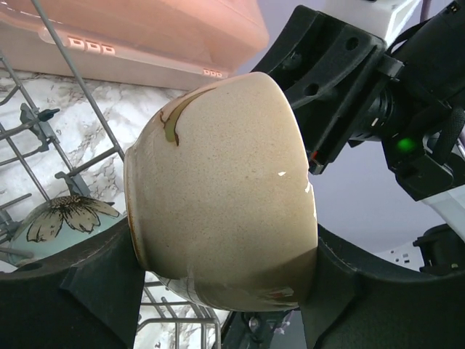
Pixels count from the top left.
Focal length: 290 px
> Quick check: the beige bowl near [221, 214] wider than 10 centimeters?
No.
